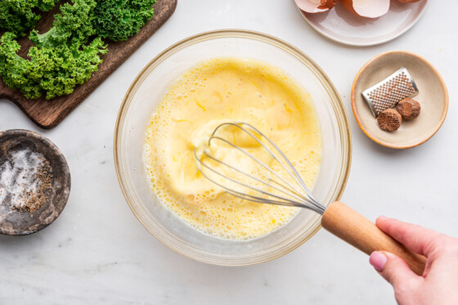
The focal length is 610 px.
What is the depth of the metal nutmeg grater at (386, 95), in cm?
64.0
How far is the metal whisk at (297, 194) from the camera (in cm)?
61.5
